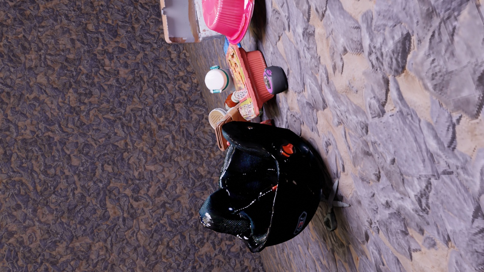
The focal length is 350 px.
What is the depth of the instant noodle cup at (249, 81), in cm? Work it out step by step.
Edge pixels: (231, 44), (250, 119)
Physical span across the line of sight ≈ 19.5 cm
Apparent span = √((250 - 231)² + (119 - 44)²) = 77 px
Distance = focal length × physical span / apparent span = 350 × 19.5 / 77 = 88.6 cm
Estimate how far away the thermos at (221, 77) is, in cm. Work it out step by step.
Edge pixels: (204, 79), (232, 79)
Physical span across the line of sight ≈ 8.1 cm
Apparent span = 232 - 204 = 28 px
Distance = focal length × physical span / apparent span = 350 × 8.1 / 28 = 101.2 cm
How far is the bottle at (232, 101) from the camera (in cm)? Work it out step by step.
Edge pixels: (224, 105), (237, 97)
Physical span across the line of sight ≈ 5.6 cm
Apparent span = √((237 - 224)² + (105 - 97)²) = 15 px
Distance = focal length × physical span / apparent span = 350 × 5.6 / 15 = 130.7 cm
